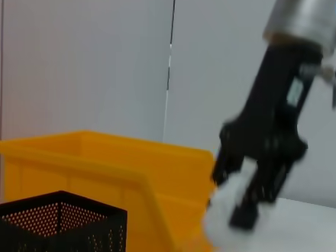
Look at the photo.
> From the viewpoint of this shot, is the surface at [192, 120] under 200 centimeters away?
Yes
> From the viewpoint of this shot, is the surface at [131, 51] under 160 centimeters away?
Yes
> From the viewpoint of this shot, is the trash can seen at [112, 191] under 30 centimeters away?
No
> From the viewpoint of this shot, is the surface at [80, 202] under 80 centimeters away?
Yes
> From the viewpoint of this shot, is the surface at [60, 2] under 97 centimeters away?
Yes
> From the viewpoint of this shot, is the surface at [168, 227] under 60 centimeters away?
Yes
